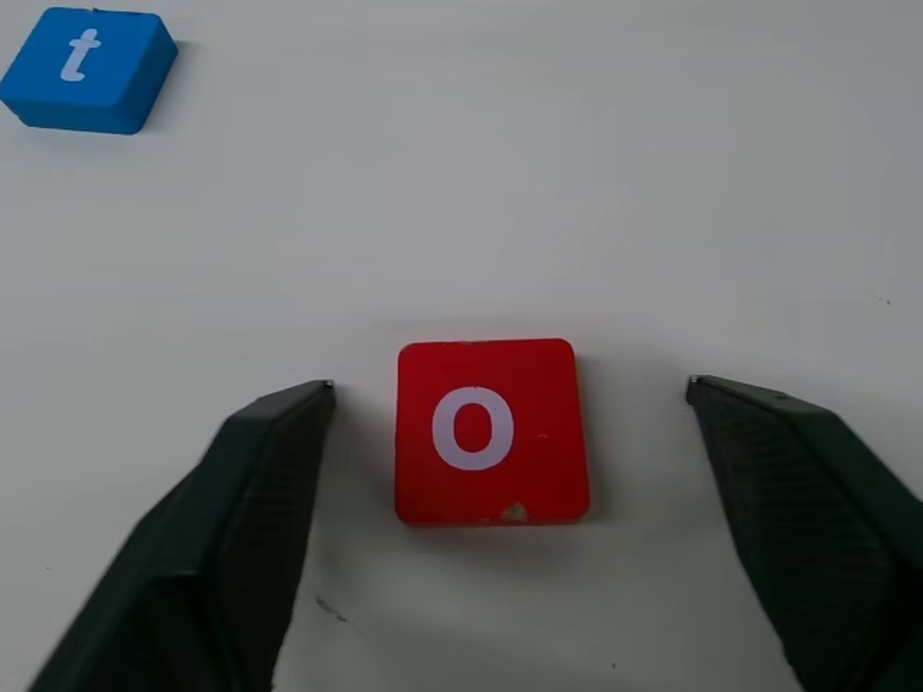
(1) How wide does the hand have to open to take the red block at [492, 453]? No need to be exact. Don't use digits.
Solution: Thirty millimetres
